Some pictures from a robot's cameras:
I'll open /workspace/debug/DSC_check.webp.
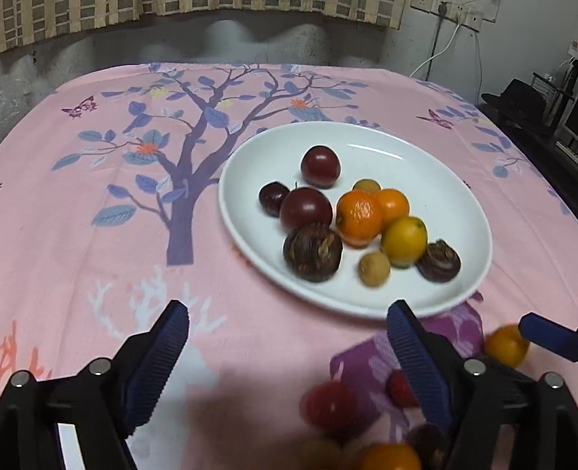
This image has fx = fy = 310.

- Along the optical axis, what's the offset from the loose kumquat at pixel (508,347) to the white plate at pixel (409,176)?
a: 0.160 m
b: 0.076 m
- a
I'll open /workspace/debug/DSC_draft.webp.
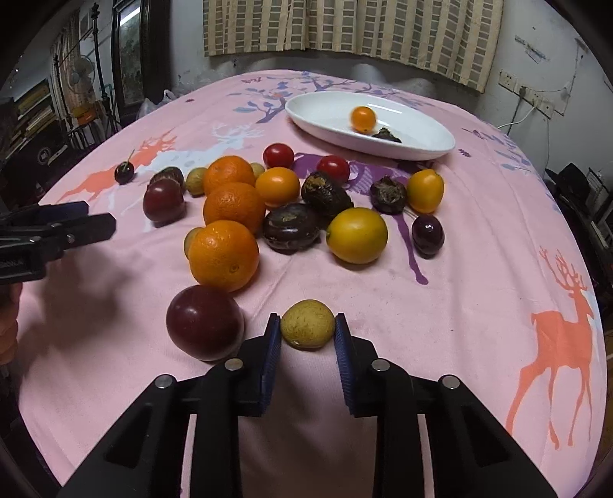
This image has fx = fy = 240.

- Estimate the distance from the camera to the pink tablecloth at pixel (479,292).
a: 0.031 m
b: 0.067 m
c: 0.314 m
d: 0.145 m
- d
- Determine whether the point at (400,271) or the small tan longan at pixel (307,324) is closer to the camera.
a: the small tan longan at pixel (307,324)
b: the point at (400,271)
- a
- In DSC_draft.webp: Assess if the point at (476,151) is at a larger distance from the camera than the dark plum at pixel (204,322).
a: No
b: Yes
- b
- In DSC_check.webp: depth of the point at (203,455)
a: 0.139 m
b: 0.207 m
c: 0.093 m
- a
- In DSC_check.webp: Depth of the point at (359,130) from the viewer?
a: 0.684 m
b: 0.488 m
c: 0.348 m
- c
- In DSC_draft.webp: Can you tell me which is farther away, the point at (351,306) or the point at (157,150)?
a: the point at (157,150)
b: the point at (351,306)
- a
